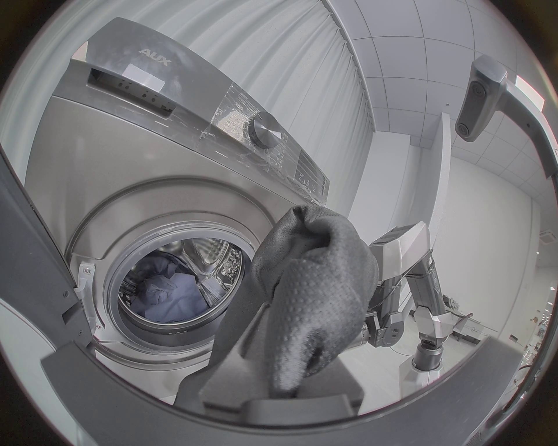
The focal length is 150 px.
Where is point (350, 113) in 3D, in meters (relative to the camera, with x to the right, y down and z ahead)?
(0.882, -1.340, 1.479)

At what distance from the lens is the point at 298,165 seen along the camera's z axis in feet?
0.999

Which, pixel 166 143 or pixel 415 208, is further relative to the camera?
pixel 415 208

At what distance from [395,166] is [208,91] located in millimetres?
3043

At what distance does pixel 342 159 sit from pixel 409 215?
5.129ft

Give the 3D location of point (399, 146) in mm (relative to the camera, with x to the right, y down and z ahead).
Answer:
(2227, -1411, 2119)

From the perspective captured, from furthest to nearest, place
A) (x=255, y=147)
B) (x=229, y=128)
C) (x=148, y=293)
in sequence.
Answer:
(x=148, y=293) → (x=255, y=147) → (x=229, y=128)

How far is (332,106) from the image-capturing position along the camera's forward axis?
116.0 cm

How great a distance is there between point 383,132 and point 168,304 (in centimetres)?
365.9

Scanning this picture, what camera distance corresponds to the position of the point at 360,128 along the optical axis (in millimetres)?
1826

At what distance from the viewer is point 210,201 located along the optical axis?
0.711ft

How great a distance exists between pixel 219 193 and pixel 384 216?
265.3 centimetres

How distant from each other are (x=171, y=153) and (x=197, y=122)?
0.158ft

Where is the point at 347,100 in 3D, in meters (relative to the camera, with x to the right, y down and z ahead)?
(0.791, -1.407, 1.332)

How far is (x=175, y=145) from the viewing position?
0.475 feet

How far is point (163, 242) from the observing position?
0.578 ft

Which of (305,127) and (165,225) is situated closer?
(165,225)

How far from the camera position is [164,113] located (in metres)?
0.120

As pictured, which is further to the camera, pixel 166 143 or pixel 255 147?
pixel 255 147

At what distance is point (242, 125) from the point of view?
0.621 feet

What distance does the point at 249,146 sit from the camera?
0.207 metres

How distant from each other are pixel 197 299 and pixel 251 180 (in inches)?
17.33

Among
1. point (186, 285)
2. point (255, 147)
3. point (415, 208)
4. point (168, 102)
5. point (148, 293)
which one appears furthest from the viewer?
point (415, 208)
